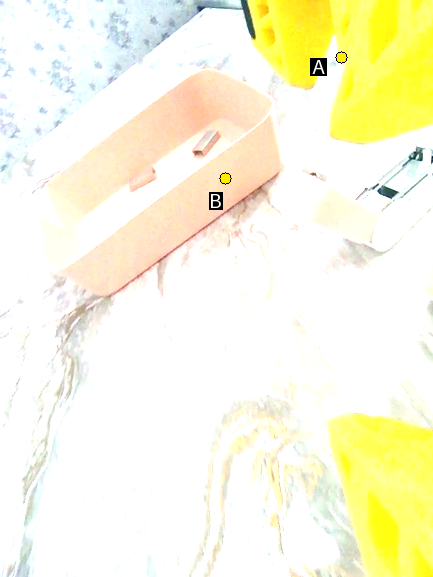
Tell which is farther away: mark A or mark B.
Mark B.
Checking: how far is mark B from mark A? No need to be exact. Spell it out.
Nine centimetres.
